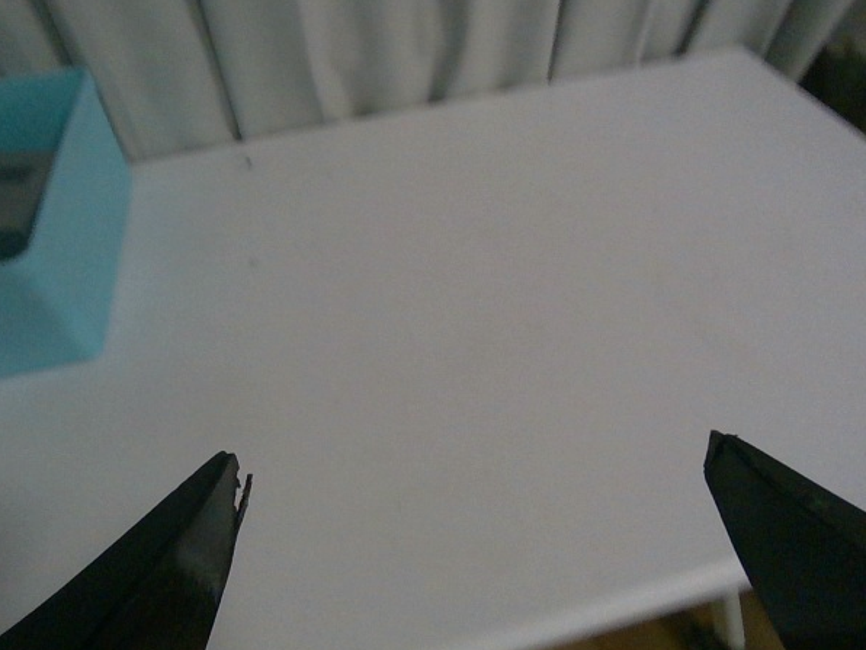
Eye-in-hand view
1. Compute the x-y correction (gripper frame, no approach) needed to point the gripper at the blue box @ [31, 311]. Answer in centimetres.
It's 24 centimetres to the left and 10 centimetres down in the gripper's frame.
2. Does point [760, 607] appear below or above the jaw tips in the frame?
In the frame, point [760, 607] is below the jaw tips.
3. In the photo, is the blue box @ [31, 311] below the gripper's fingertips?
No.
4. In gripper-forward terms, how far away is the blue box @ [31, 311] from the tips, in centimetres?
Still 23 centimetres.
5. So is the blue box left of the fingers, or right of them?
That's left.
